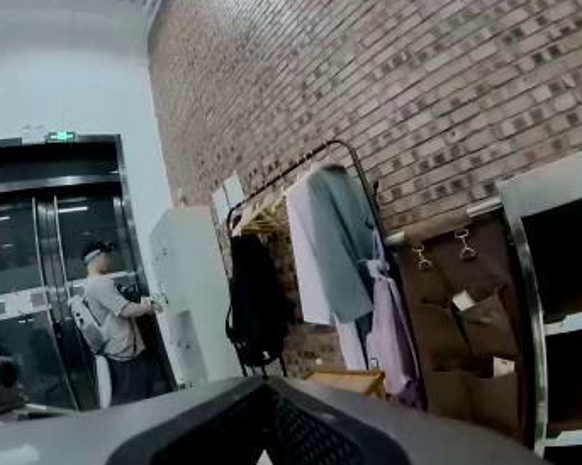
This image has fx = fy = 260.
How much is the distance from the surface at [350, 168] to the surface at [209, 119]?
A. 1.50 metres
B. 0.82 metres
Answer: A
The surface at [350, 168] — depth?
A. 1.27 metres
B. 2.02 metres
Answer: A
I need the actual distance from the surface at [301, 97] to the surface at [272, 355], not the on-screen one.
A. 0.93 metres
B. 1.55 metres
Answer: B
